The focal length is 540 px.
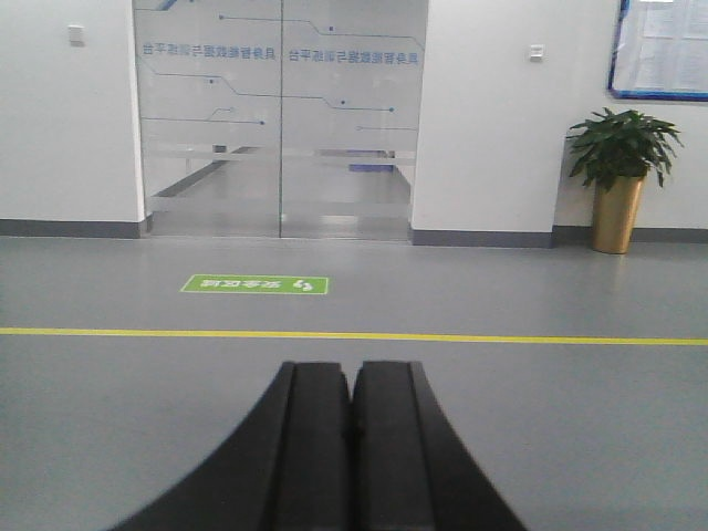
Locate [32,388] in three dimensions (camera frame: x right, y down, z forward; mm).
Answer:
(-1079, 504, 1883)

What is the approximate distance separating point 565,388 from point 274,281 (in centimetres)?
162.0

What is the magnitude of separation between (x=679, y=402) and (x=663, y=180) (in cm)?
244.4

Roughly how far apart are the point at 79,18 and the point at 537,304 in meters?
3.190

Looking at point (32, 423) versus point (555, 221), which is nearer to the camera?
point (32, 423)

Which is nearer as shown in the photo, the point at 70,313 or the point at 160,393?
the point at 160,393

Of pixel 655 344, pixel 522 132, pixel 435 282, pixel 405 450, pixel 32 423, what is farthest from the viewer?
pixel 522 132

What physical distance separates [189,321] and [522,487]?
1.616 meters

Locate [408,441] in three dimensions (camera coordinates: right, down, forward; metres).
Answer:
(0.012, 0.037, 0.103)

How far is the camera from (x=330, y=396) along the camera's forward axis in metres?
0.115

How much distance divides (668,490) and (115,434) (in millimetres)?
1599

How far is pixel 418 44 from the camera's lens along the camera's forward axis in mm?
3591

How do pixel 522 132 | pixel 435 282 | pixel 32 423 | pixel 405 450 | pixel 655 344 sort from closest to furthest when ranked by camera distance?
pixel 405 450
pixel 32 423
pixel 655 344
pixel 435 282
pixel 522 132

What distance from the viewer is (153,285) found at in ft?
9.258

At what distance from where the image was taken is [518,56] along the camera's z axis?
11.504ft

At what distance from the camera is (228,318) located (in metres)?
2.577

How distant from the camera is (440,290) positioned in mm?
2955

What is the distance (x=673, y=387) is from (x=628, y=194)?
2.059m

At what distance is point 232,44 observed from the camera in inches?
143.96

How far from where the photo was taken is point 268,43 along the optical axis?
12.027 feet

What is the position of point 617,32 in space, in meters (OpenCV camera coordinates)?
(1.852, -1.432, 3.703)

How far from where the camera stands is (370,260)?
3.492m

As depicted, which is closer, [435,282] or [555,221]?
[435,282]
